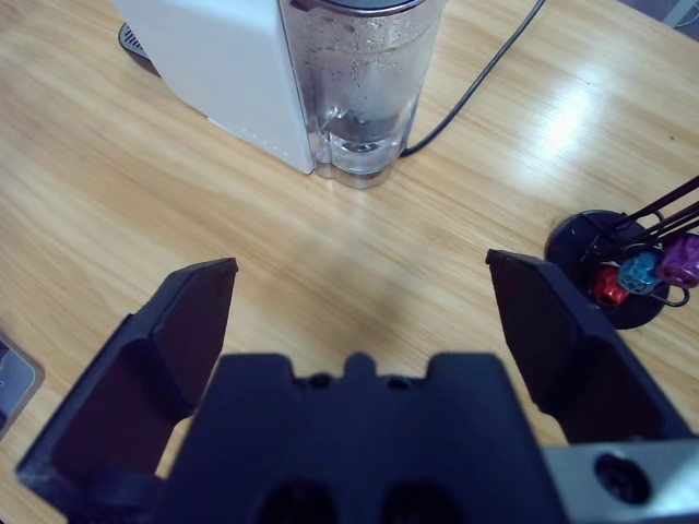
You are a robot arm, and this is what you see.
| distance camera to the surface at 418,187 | 31.7 cm |
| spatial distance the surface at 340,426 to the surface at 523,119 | 38.8 cm |
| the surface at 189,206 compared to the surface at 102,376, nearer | The surface at 102,376 |
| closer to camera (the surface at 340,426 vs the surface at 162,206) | The surface at 340,426 |
